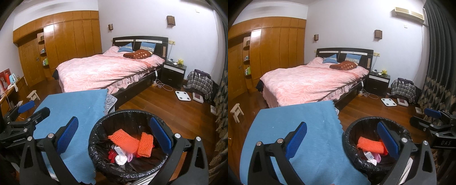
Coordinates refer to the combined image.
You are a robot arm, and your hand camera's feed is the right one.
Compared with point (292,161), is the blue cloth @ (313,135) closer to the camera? no
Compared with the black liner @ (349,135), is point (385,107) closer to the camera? no
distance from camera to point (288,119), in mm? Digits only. 427
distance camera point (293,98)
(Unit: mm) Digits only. 663
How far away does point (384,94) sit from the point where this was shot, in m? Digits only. 1.806
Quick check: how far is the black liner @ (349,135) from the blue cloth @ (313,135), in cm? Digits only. 16.5
